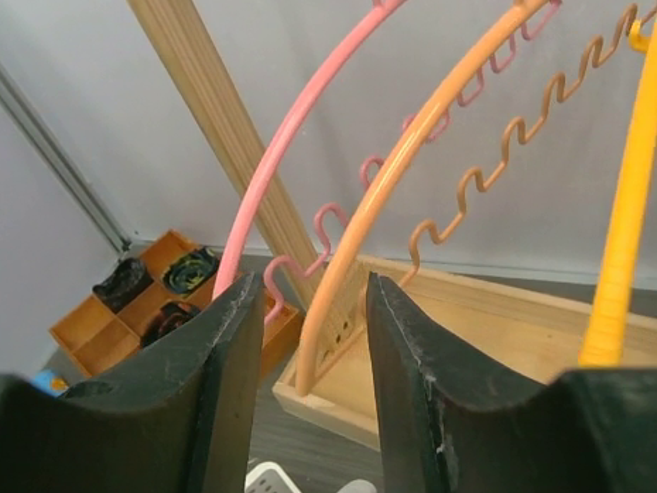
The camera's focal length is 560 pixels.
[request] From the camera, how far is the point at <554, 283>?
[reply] The point at <554, 283> sits about 76.5 cm away.
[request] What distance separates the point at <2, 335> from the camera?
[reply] I'd say 90.2 cm.
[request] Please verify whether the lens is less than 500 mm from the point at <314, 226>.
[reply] no
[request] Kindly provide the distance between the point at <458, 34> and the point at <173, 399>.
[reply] roughly 57.7 cm
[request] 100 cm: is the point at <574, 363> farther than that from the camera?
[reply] no
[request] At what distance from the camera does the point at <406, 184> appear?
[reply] It's 75.3 cm away.
